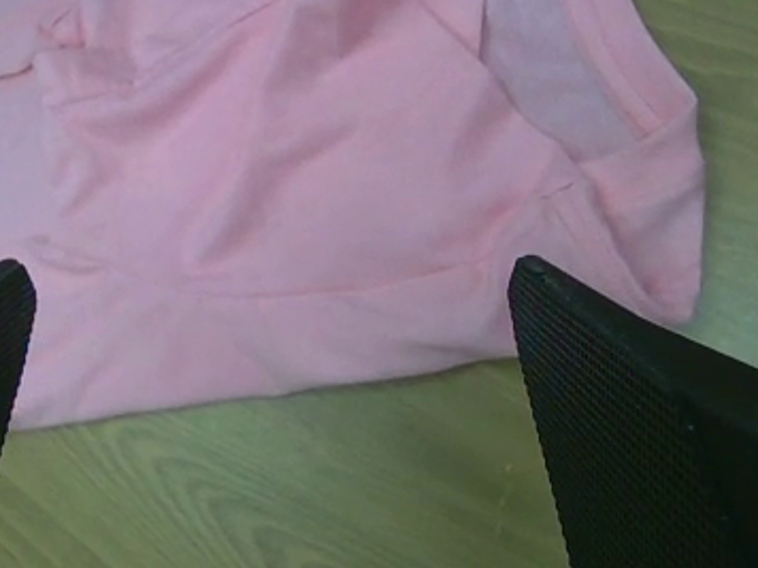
**Where along the depth axis is the pink cloth at (267,94), counting from the camera? Report lengths in centimetres. Round it.**
33 cm.

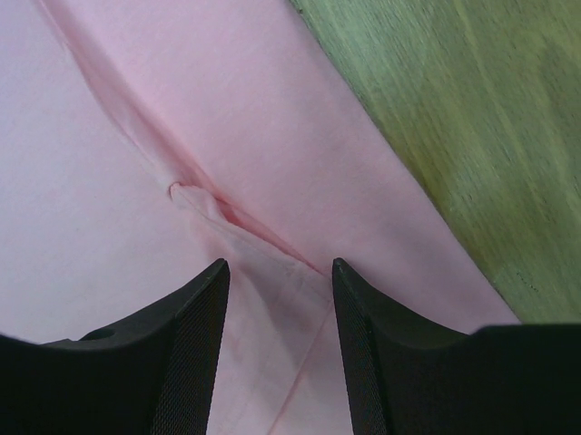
**Where along the depth axis is the pink cloth at (224,99), counting from the camera? Report lengths in centimetres. Round it.**
15 cm.

